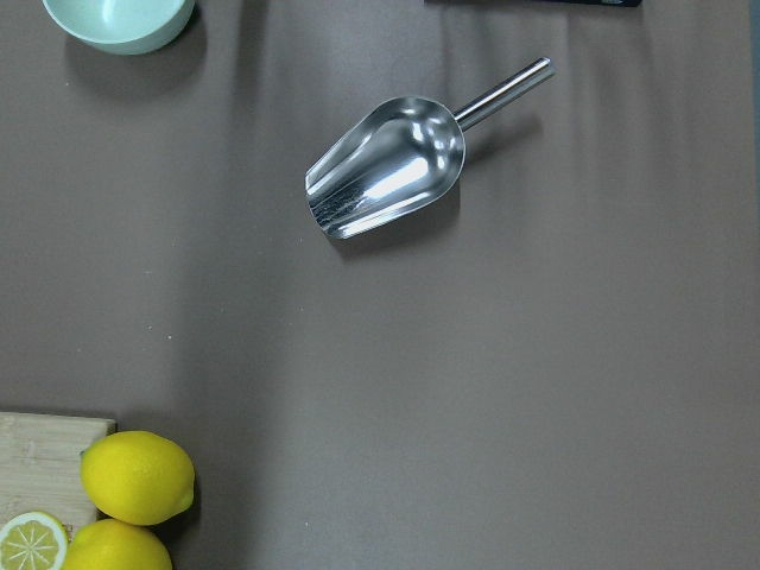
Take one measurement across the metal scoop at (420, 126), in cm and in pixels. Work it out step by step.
Actual span ≈ 8.4 cm
Edges: (398, 98), (459, 173)
Span in the image = √((459 - 398)² + (173 - 98)²) = 97 px
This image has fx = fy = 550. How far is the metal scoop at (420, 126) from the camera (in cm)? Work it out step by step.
Distance = focal length × actual span / span in the image = 550 × 8.4 / 97 = 47.6 cm
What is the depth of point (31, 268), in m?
0.49
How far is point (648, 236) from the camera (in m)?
0.50
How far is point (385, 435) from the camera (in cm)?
47.2
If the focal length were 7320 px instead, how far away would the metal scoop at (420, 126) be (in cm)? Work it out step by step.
Distance = focal length × actual span / span in the image = 7320 × 8.4 / 97 = 633.9 cm
